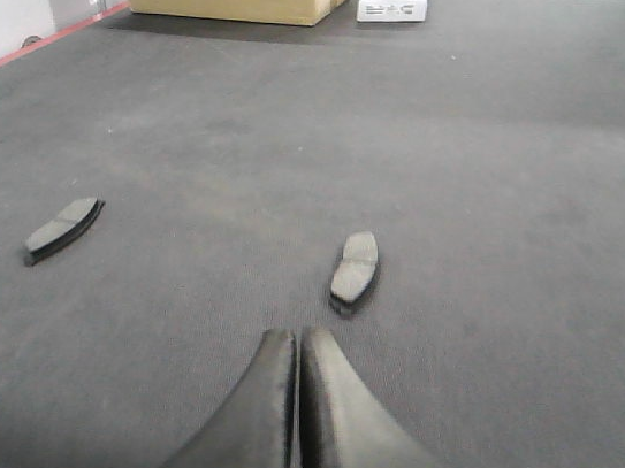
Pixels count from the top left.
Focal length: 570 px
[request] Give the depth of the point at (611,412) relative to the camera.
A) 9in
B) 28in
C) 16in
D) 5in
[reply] C
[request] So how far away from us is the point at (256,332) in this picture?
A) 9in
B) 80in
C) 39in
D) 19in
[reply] D
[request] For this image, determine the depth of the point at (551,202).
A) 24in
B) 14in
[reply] A
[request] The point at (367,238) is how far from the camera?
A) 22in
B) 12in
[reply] A
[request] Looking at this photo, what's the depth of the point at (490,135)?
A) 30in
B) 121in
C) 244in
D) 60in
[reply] A
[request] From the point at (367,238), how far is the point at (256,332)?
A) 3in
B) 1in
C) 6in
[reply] C
